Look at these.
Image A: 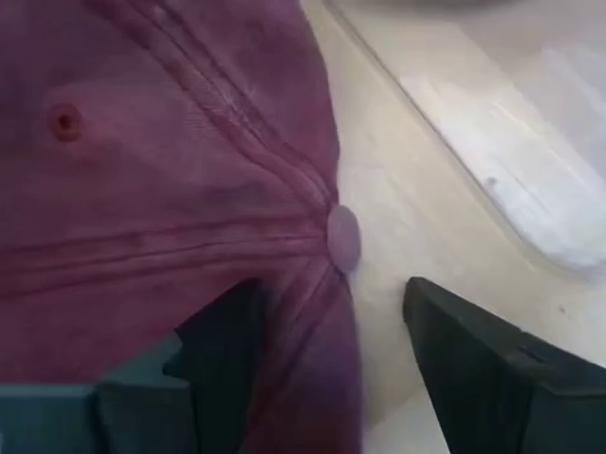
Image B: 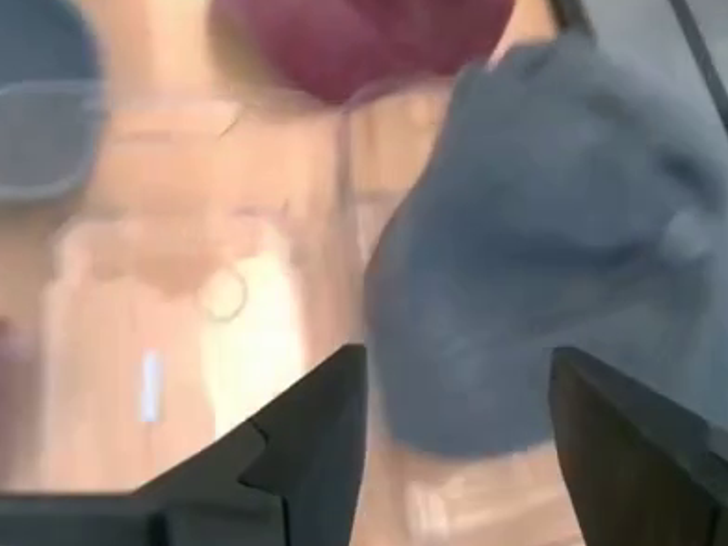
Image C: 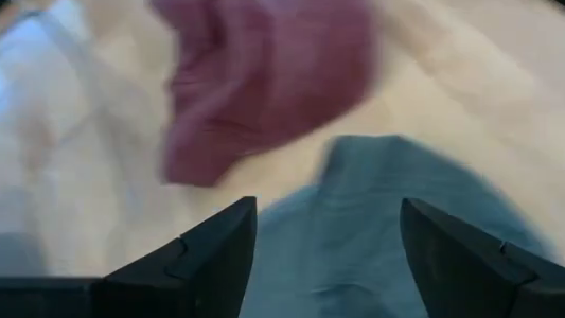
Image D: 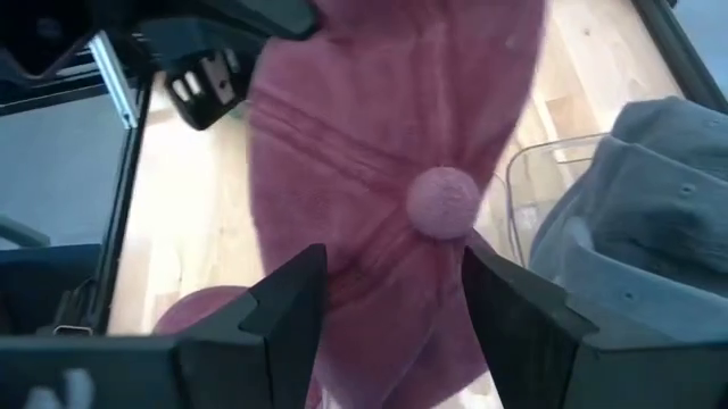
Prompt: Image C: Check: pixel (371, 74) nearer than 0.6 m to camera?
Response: Yes.

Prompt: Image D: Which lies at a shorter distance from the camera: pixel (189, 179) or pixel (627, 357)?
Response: It looks like pixel (627, 357) is nearer.

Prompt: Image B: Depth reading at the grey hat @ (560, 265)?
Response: 0.251 m or so.

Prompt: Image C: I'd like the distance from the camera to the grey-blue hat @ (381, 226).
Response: Around 0.223 m.

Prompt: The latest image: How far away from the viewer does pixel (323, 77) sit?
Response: Somewhere near 0.128 m.

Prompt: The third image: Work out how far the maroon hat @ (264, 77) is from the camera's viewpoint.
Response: I'd estimate 0.244 m.

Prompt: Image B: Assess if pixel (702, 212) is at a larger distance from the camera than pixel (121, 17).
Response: No.

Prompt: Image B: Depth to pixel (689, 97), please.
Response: Looks like 1.777 m.

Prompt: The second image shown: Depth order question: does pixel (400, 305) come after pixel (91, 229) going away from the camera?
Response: No.

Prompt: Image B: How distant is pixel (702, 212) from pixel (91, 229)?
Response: The distance is about 0.332 m.

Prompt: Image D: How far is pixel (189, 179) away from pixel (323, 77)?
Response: Roughly 0.453 m in a straight line.

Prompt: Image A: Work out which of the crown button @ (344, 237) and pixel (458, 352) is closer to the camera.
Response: Pixel (458, 352) is closer to the camera.

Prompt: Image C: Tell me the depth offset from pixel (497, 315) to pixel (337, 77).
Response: 0.184 m, approximately.

